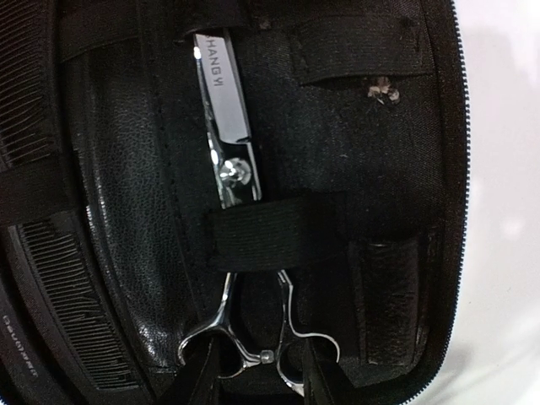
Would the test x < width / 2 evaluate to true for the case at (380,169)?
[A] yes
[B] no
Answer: B
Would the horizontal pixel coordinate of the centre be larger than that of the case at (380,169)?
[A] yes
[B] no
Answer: B
